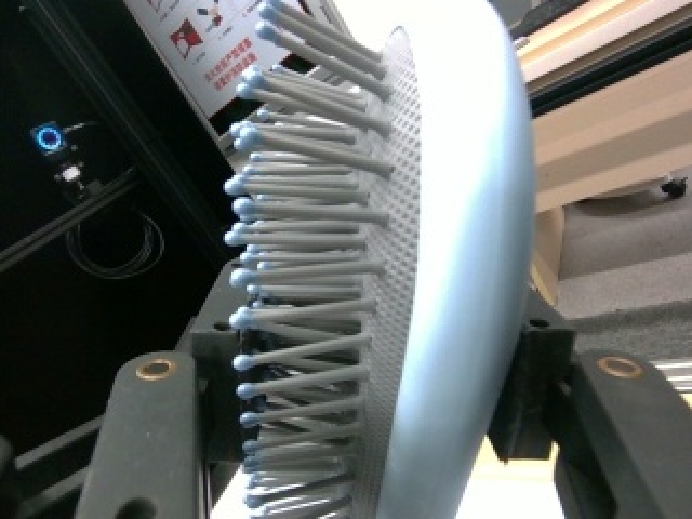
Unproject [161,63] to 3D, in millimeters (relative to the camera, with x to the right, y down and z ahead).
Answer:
(-530, -561, 1313)

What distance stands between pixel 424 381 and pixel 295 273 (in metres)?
0.029

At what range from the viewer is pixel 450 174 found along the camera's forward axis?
0.063 m

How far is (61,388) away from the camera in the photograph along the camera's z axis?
1.161m

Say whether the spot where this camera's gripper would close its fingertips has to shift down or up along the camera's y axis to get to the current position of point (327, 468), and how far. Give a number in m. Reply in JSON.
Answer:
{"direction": "down", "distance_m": 0.031}

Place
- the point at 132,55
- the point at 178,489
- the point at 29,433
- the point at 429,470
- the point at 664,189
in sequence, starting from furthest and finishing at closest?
1. the point at 664,189
2. the point at 132,55
3. the point at 29,433
4. the point at 429,470
5. the point at 178,489

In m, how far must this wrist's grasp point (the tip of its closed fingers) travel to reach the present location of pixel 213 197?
1.400

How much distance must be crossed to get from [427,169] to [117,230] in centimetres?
145.9

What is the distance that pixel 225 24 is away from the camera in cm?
133.6

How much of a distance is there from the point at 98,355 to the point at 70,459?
1360 millimetres

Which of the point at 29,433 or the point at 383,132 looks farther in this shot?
the point at 29,433

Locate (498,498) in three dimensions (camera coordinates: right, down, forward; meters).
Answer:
(0.115, 0.181, 0.360)

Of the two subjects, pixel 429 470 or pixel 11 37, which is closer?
pixel 429 470

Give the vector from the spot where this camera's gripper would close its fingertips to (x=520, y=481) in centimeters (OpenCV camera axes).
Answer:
(12.9, 16.2, 25.0)

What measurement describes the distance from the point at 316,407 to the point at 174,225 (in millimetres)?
1470

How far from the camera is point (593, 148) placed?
1.198 m

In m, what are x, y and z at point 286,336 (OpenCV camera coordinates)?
(-0.010, 0.013, 0.082)

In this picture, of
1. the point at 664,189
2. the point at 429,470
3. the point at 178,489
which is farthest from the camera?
the point at 664,189

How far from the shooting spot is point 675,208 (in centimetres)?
155.3

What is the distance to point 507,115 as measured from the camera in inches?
2.42

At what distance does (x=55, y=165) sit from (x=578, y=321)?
1.507m

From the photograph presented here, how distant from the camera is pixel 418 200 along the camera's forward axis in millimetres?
69

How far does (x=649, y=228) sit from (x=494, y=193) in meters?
1.760

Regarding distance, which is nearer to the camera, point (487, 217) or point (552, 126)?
point (487, 217)

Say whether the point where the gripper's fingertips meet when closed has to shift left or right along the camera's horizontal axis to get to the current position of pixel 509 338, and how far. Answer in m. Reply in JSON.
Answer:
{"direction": "right", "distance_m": 0.020}

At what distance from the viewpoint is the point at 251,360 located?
78 mm

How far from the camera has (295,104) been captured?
8.3 cm
